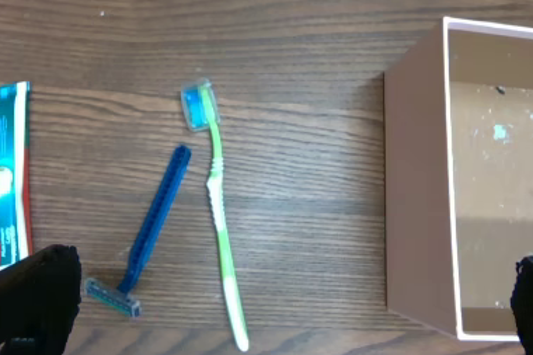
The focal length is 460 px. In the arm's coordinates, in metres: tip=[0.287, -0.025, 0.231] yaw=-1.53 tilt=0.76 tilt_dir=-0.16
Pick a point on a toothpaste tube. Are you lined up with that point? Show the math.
Toothpaste tube: at (4, 100)
Spot straight below the gripper: (228, 252)
Error right in the picture ≈ -0.158 m
Error up in the picture ≈ 0.098 m
Picture right, in the arm's axes = (cos(yaw), sin(yaw)) = (cos(-1.53), sin(-1.53)) = (0.041, -0.999)
Picture up, in the arm's axes = (-sin(yaw), cos(yaw)) = (0.999, 0.041)
Move = error right × picture right + error up × picture up = -0.158 × (0.041, -0.999) + 0.098 × (0.999, 0.041) = (0.091, 0.162) m
Target = tip + move = (0.287, -0.025) + (0.091, 0.162) = (0.378, 0.137) m
Length of the move = √(0.091² + 0.162²) = 0.186 m
Lined up (within 0.02 m)? 0.186 ≥ 0.02, so no
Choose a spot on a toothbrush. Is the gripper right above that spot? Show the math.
Toothbrush: at (198, 96)
Spot straight below the gripper: (228, 252)
Error right in the picture ≈ -0.028 m
Error up in the picture ≈ 0.109 m
Picture right, in the arm's axes = (cos(yaw), sin(yaw)) = (cos(-1.53), sin(-1.53)) = (0.041, -0.999)
Picture up, in the arm's axes = (-sin(yaw), cos(yaw)) = (0.999, 0.041)
Move = error right × picture right + error up × picture up = -0.028 × (0.041, -0.999) + 0.109 × (0.999, 0.041) = (0.108, 0.032) m
Target = tip + move = (0.287, -0.025) + (0.108, 0.032) = (0.395, 0.007) m
Length of the move = √(0.108² + 0.032²) = 0.113 m
Lined up (within 0.02 m)? 0.113 ≥ 0.02, so no
